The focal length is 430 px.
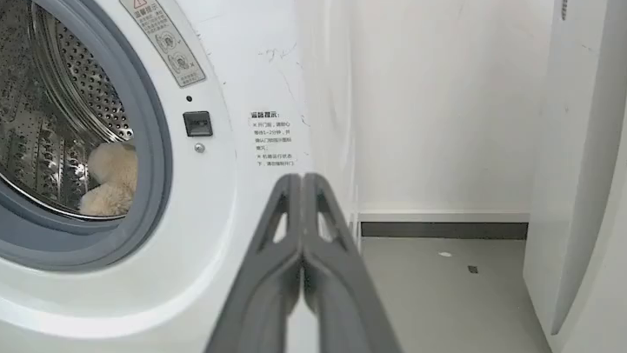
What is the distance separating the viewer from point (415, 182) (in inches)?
35.67

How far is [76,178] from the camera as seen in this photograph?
24.19 inches

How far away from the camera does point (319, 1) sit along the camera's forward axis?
370 millimetres

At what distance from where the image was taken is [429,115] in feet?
2.72

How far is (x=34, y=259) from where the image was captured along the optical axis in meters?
0.47

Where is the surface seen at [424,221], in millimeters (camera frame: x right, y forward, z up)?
(241, 947, -97)

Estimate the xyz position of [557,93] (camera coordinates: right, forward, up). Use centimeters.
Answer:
(32.3, 57.4, 11.1)

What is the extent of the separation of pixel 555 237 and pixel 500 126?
27.1cm

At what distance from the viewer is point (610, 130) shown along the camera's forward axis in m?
0.49

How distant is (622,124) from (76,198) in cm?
68.6

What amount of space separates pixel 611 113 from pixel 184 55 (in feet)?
1.49

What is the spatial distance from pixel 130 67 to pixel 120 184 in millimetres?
287

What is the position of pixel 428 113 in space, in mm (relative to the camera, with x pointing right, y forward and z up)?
(219, 829, 122)

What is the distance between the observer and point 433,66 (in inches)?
30.84

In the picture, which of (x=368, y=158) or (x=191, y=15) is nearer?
(x=191, y=15)

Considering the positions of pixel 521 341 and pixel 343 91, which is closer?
pixel 343 91

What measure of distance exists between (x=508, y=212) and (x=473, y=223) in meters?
0.07

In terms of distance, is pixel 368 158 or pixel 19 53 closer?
pixel 19 53

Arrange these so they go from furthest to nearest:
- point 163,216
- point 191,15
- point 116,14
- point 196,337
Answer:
point 196,337, point 163,216, point 116,14, point 191,15

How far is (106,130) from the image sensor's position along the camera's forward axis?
0.65 metres

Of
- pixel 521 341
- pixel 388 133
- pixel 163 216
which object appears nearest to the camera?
pixel 163 216

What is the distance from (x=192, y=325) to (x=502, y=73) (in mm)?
657

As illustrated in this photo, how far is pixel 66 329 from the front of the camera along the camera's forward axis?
1.616 feet
